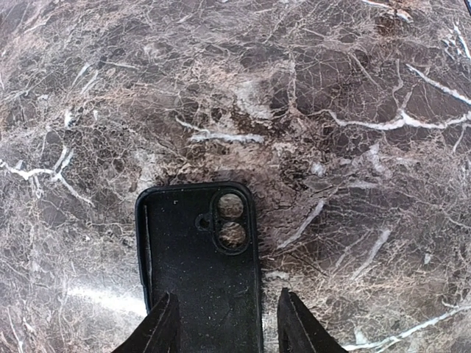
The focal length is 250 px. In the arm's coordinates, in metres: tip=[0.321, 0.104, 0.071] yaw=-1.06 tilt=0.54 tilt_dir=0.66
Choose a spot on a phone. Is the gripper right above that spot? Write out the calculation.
Phone: pixel (199, 250)
Spot straight below the gripper: (238, 268)
Offset right in the image: about -0.025 m
Offset up in the image: about 0.011 m
Image right, in the arm's axes = (cos(yaw), sin(yaw)) = (cos(-1.06), sin(-1.06)) = (0.489, -0.872)
Image up, in the arm's axes = (-sin(yaw), cos(yaw)) = (0.872, 0.489)
Move = offset right * image right + offset up * image up = -0.025 * (0.489, -0.872) + 0.011 * (0.872, 0.489) = (-0.003, 0.027) m
Target = tip + move = (0.321, 0.104) + (-0.003, 0.027) = (0.318, 0.131) m
Length of the move = sqrt((-0.003)^2 + 0.027^2) = 0.027 m
Lined up (within 0.02 m)? 0.027 >= 0.02, so no
